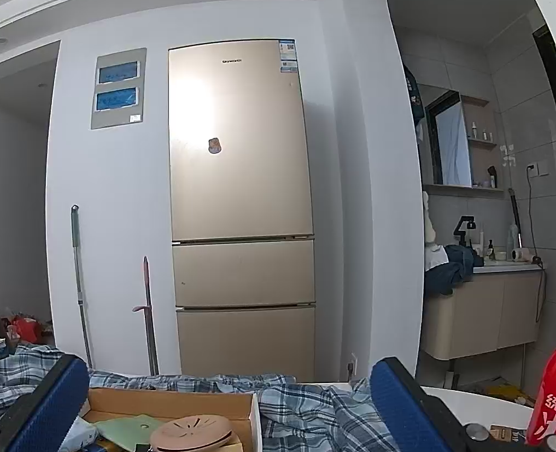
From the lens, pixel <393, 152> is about one hundred thirty-four centimetres away.
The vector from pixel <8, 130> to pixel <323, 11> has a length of three hundred thirteen centimetres.
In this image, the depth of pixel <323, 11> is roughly one hundred seventy-one centimetres.
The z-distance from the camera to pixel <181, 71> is one hundred twenty-two centimetres.
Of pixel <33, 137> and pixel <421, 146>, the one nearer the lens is pixel <421, 146>.
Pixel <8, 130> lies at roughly two hundred fifty-four centimetres from the camera.
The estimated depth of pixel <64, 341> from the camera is one hundred sixty-two centimetres.
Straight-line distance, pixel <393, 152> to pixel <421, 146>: sixty-five centimetres.
